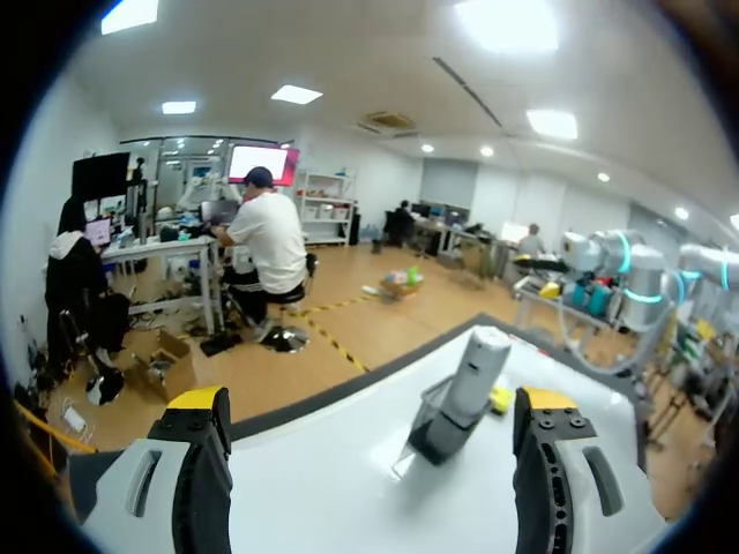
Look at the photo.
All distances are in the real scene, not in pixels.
I'm wondering how far pixel column 527, row 381 is from pixel column 423, row 142.
Roughly 4997 millimeters.
Estimate the camera's range to pixel column 194, row 134.
Roughly 3379 millimeters.
How far do you reckon pixel column 281, row 466 is from pixel column 320, row 427?
Roughly 89 millimeters.
